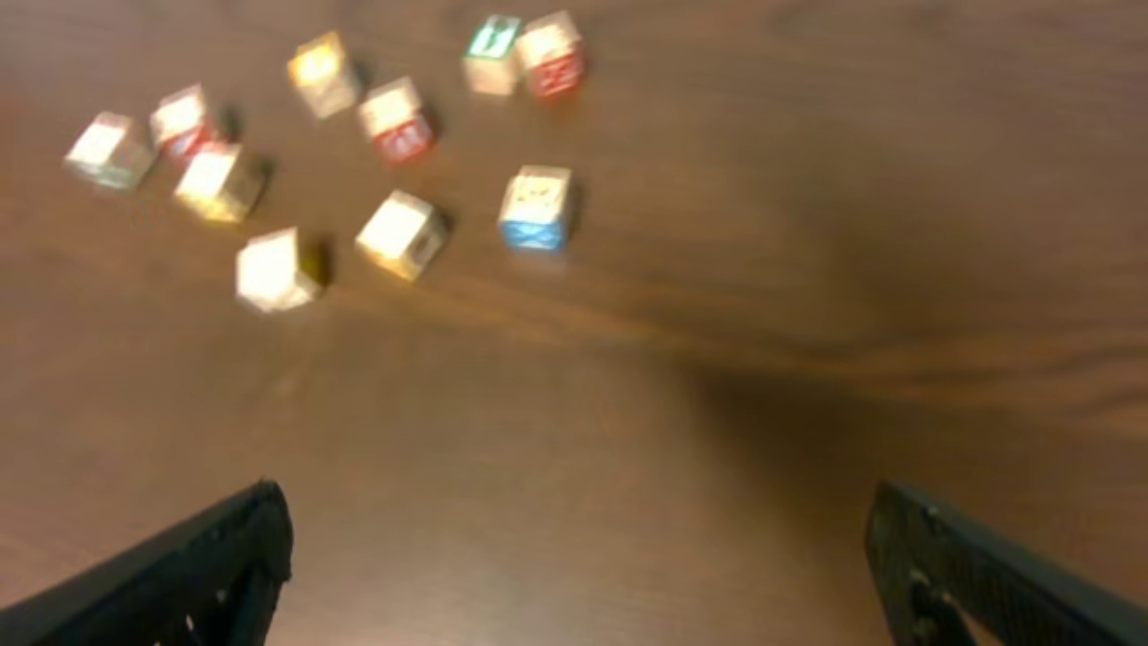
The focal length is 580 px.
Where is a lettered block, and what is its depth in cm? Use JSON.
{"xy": [391, 115], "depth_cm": 35.6}
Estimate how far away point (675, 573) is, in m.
0.264
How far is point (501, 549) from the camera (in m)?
0.276
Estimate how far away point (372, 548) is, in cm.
28.3
